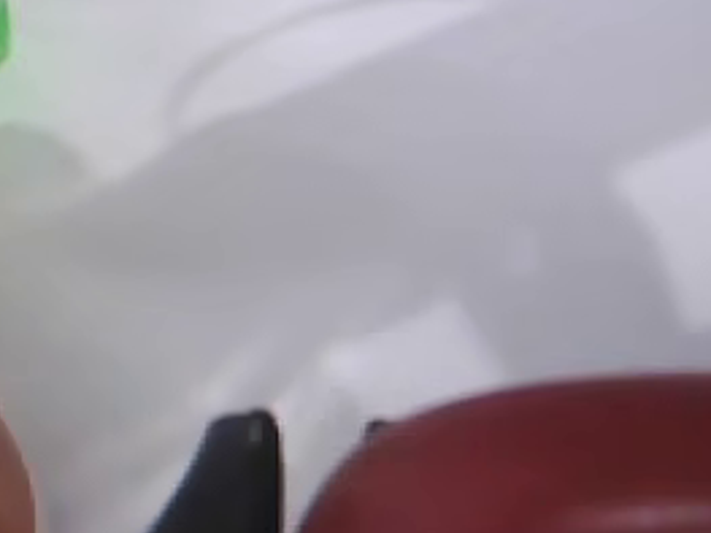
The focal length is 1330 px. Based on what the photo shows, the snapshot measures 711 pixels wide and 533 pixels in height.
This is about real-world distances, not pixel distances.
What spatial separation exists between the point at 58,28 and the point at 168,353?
122 mm

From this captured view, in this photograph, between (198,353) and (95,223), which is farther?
(95,223)

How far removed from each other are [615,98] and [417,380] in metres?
0.079

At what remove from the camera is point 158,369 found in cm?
24.8

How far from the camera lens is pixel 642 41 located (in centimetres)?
28.5

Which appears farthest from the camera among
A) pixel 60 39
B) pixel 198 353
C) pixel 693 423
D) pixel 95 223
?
pixel 60 39

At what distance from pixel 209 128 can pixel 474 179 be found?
0.211 ft

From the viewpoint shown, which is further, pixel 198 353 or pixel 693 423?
pixel 198 353

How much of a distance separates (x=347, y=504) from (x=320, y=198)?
0.624ft

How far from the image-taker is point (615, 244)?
24.8 cm

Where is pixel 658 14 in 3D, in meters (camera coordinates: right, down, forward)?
(0.066, -0.055, 0.290)

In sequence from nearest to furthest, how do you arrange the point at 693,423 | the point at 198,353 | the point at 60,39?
1. the point at 693,423
2. the point at 198,353
3. the point at 60,39

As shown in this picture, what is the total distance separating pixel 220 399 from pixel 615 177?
0.087m

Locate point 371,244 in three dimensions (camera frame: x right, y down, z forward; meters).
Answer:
(0.003, -0.004, 0.260)

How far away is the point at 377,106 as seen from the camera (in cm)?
28.7

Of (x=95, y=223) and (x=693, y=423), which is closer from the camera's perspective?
(x=693, y=423)

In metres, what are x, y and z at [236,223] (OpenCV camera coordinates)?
(-0.024, -0.009, 0.271)

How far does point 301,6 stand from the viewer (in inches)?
12.55

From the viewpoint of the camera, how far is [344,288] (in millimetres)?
253

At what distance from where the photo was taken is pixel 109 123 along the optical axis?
0.995ft

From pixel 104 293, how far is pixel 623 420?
0.195 m

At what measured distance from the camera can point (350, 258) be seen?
10.16 inches

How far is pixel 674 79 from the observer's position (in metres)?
0.275
